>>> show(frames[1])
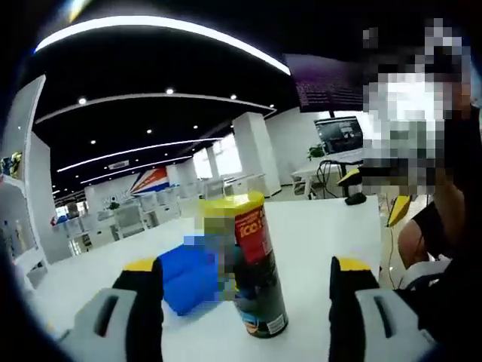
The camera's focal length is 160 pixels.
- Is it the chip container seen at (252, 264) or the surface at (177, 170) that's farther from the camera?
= surface at (177, 170)
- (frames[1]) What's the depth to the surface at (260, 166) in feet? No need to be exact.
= 15
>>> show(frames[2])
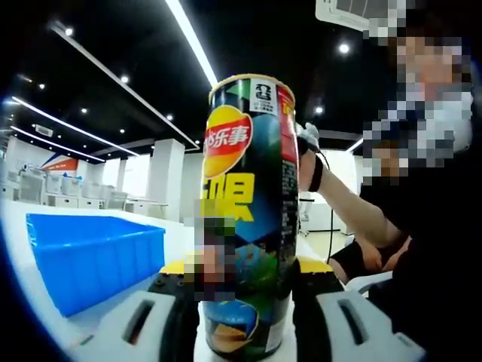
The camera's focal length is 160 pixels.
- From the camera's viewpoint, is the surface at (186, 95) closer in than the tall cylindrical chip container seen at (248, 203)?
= no
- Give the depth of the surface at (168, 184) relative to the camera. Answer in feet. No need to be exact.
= 13
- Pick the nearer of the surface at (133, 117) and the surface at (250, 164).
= surface at (250, 164)
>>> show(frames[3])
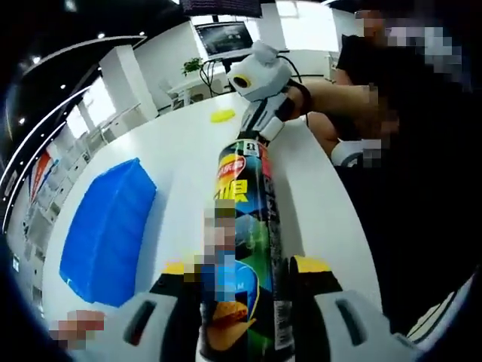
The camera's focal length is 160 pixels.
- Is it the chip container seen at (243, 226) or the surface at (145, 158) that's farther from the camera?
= surface at (145, 158)
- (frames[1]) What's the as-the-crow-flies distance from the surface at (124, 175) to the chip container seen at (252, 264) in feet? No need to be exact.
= 24
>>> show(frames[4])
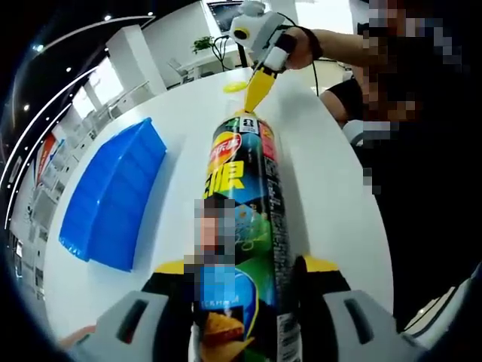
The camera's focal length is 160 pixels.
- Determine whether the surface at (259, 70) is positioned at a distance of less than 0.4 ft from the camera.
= no
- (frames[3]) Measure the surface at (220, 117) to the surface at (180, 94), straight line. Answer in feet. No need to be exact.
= 7
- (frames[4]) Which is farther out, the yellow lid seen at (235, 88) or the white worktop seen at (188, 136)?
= yellow lid
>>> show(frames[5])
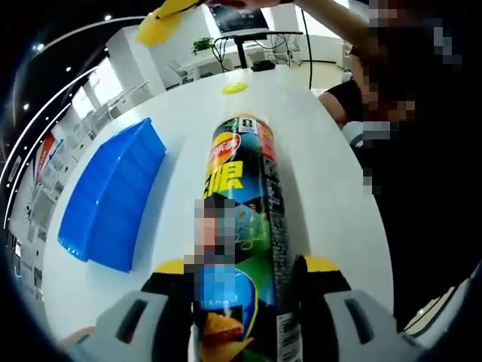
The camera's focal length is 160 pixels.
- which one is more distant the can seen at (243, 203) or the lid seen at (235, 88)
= lid
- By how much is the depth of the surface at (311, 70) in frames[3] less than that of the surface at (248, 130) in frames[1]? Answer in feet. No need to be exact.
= 5
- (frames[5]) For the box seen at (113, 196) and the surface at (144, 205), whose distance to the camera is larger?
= surface at (144, 205)
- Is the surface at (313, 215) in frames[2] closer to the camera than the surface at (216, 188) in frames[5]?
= no
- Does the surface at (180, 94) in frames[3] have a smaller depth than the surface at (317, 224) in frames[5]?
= no
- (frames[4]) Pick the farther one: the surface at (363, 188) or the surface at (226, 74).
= surface at (226, 74)
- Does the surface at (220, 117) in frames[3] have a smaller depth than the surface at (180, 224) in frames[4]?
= no
